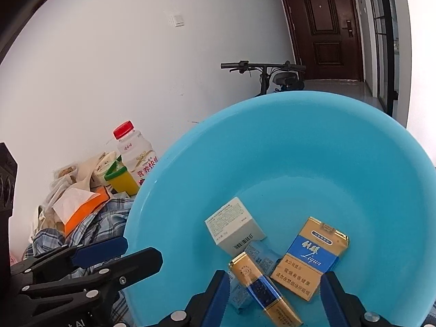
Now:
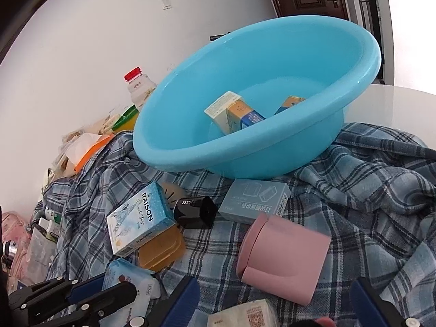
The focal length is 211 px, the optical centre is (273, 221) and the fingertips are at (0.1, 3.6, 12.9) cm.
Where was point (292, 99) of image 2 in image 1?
[313, 224]
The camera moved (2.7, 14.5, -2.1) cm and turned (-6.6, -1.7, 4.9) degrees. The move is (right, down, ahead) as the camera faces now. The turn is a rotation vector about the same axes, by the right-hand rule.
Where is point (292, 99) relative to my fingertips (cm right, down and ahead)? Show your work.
In image 1: (313, 224)
Lens distortion: too large to triangulate
Depth ≈ 26.4 cm
Right of the camera ≈ 2.8 cm
Down from the camera ≈ -17.3 cm
From the fingertips = (right, down, depth) - fingertips = (2.8, -17.3, 26.4) - (0.1, 3.6, 12.9) = (2.7, -20.9, 13.5) cm
Between the fingers? no
